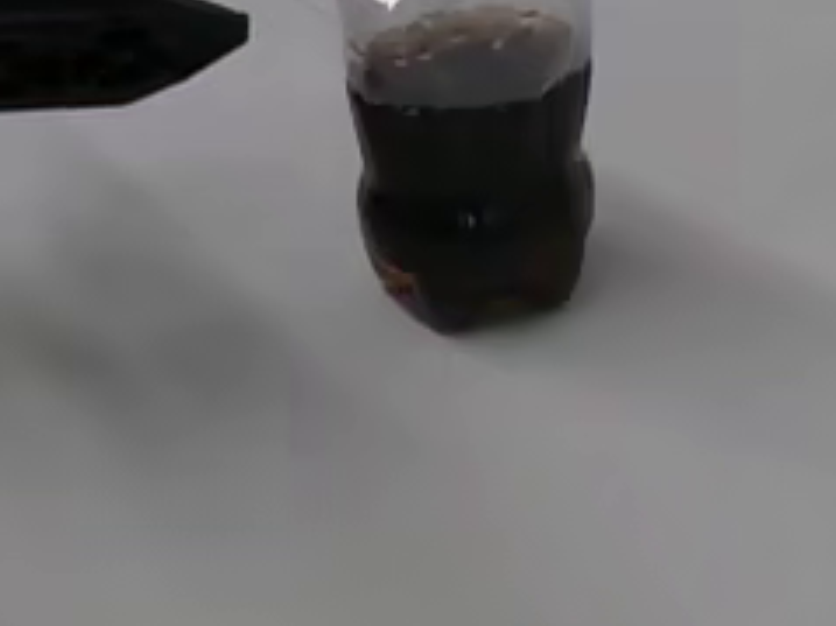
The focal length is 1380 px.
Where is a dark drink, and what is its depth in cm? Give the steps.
Location: (473, 92)
Endpoints: (364, 174), (588, 167)
Apparent size = √((588 − 364)² + (174 − 167)²) = 224 px
Real size ≈ 5.5 cm
Distance from the camera = focal length × real size / apparent size = 1380 × 5.5 / 224 = 33.9 cm
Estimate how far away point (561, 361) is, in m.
0.343
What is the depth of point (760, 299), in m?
0.352
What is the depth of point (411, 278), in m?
0.350
